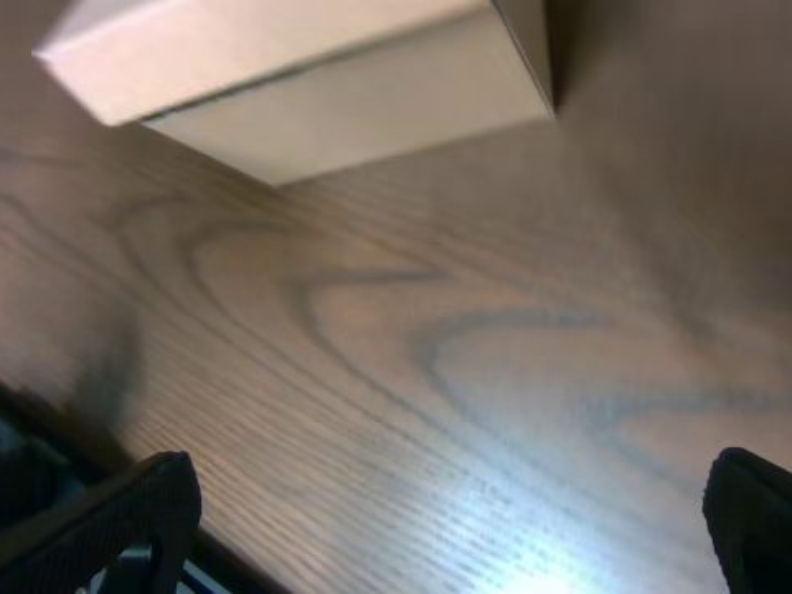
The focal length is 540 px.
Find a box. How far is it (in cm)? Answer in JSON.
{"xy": [306, 88], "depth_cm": 24.2}
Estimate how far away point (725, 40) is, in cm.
25.6
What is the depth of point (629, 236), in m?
0.259
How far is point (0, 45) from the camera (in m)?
0.549
